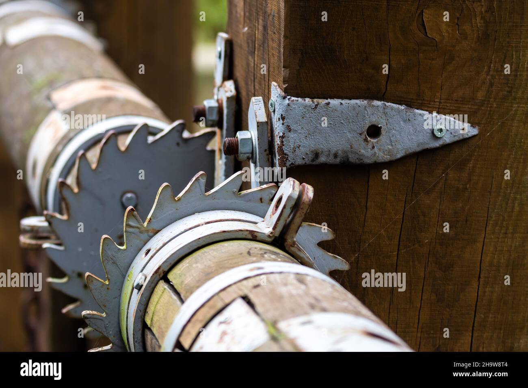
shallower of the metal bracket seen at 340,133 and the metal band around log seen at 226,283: the metal band around log
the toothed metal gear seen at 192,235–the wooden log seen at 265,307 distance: 12.9 cm
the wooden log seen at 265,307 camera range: 59.9 cm
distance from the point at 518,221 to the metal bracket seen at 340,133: 18.9 cm
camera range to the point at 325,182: 79.7 cm
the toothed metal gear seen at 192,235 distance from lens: 70.8 cm
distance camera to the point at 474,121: 80.3 cm
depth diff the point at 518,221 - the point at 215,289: 19.7 cm
